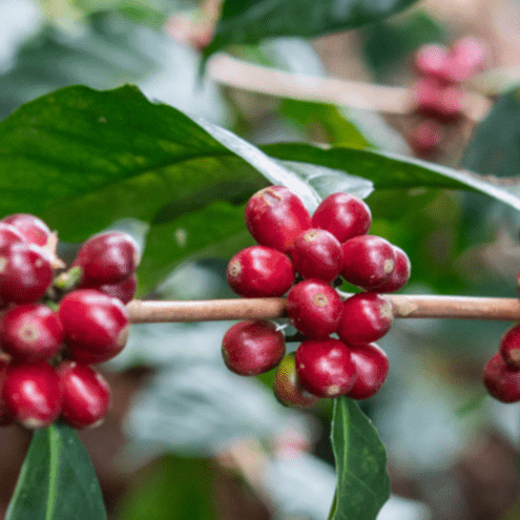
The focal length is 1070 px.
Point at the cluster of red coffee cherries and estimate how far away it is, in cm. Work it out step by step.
Location: (47, 321)
Edges: (45, 424), (47, 226)
Size in pixels = √((47 - 45)² + (424 - 226)²) = 198 px
Actual size ≈ 3.7 cm
Depth = focal length × actual size / size in pixels = 1070 × 3.7 / 198 = 20.0 cm
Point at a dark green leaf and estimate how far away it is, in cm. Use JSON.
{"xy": [110, 166], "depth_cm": 24.2}
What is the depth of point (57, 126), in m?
0.23
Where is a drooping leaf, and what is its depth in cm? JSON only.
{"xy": [431, 179], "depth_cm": 24.1}
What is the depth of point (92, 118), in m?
0.23
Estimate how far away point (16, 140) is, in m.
0.23
